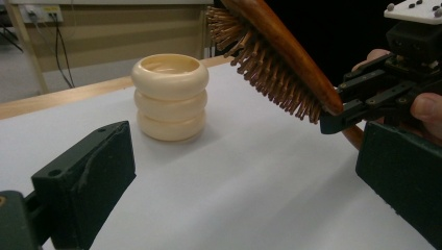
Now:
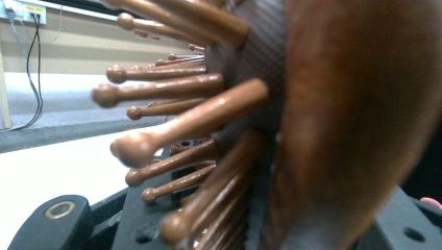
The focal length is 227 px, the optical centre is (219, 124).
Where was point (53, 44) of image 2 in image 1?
[73, 39]
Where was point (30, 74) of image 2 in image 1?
[62, 70]
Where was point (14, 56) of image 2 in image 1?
[45, 57]
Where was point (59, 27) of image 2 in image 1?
[75, 22]
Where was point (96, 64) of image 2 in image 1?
[113, 50]
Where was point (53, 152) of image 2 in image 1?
[83, 89]
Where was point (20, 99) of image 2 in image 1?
hidden
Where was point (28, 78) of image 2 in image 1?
[61, 73]
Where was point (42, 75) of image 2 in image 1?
[71, 69]
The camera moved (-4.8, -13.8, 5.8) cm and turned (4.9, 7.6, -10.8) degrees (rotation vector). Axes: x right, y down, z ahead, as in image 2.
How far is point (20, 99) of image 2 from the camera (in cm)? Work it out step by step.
Match in image 1: hidden, so can't triangulate
Depth by eye ≈ 122.8 cm
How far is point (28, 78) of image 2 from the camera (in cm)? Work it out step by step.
Match in image 1: (61, 73)
Lens distortion: small
Corrected for the turn = (61, 73) rotated by (-4.9, -7.6, 10.8) degrees = (28, 55)
Parallax in y = 55 − 78 = -23 px
Pixels from centre = 55 − 124 = -69 px
Depth = (focal length × move down − pixels from centre × move ahead) / parallax = (227 × (-13.8) − (-69) × 5.8) / (-23) = (-3132.6 − (-400.2)) / (-23) = -2732.4 / (-23) = 118.8 cm
